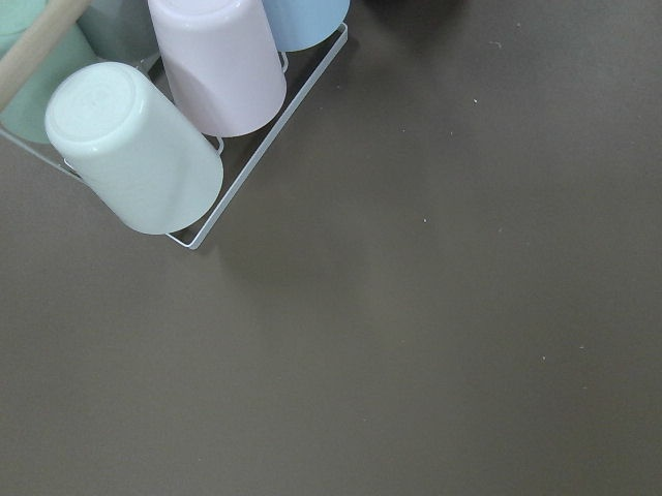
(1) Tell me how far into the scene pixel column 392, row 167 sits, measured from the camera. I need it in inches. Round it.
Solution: 15 inches.
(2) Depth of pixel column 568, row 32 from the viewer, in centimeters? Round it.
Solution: Somewhere near 41 centimeters.
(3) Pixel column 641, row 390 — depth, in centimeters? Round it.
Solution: That's 36 centimeters.
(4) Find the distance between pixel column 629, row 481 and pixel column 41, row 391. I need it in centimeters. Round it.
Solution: About 45 centimeters, straight-line.
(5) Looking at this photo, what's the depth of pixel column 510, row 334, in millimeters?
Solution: I'd estimate 368 millimeters.
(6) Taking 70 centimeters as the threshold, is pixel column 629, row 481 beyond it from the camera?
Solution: nope
